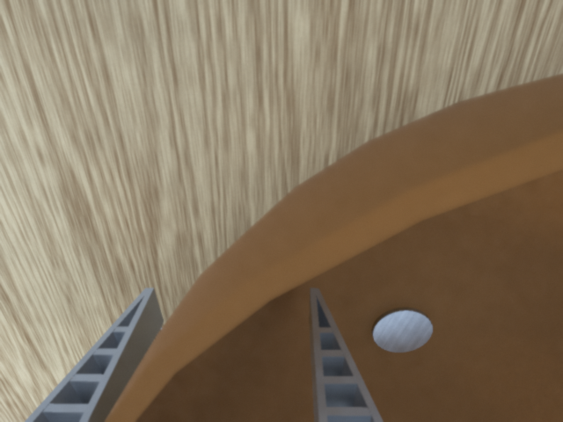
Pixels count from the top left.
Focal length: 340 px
> Is the coin positioned to the left or right of the gripper in this frame?
Right.
> how much do we shift the wrist sideways to center the fingers on the bowl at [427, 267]
A rough figure will do.
66 millimeters right.
> Along the approach direction, how far is the bowl past the fingertips? A rough figure will do.
16 millimeters.
> Would a 30 millimeters advance of the TCP along its approach vector fall short of the coin?
No.
